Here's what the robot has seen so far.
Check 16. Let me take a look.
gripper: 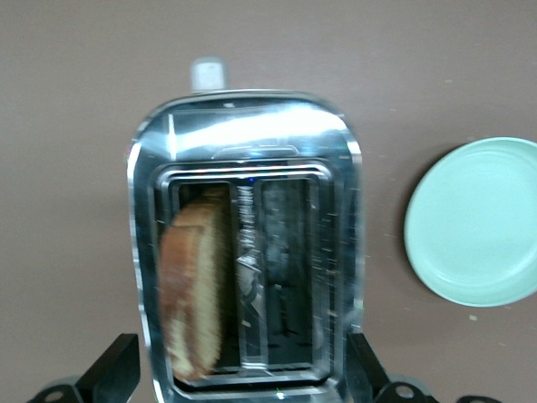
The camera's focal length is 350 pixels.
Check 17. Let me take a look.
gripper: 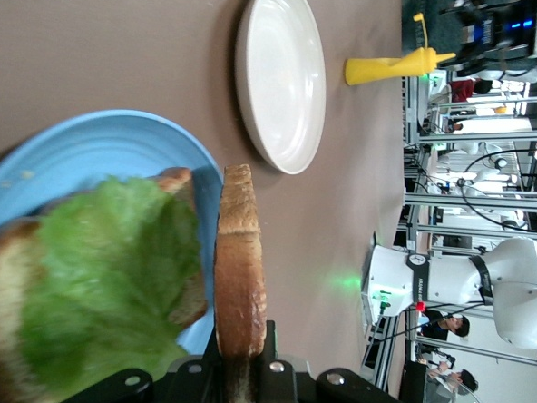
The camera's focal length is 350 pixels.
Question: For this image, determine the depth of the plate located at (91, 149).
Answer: 202 mm

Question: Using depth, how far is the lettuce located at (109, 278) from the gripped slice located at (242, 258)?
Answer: 92 mm

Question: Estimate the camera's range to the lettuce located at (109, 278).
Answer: 179 mm

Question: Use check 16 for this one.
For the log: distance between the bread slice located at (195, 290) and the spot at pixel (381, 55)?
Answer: 329 mm

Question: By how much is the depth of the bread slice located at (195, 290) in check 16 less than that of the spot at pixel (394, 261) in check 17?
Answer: 697 mm

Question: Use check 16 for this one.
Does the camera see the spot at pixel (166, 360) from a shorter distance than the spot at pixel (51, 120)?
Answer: Yes

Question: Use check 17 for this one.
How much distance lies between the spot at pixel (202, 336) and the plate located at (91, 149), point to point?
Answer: 172 mm

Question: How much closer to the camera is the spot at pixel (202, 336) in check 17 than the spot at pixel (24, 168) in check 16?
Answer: 105 mm

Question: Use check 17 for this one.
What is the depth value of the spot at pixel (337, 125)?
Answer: 621 mm

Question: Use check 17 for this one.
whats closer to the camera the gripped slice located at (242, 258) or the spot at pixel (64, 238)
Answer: The gripped slice located at (242, 258)

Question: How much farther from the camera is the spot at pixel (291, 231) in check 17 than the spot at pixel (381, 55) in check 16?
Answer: 85 mm

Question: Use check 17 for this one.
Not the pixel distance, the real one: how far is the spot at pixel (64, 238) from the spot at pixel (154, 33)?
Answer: 158 mm

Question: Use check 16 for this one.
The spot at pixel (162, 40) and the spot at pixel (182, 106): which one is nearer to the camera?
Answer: The spot at pixel (182, 106)

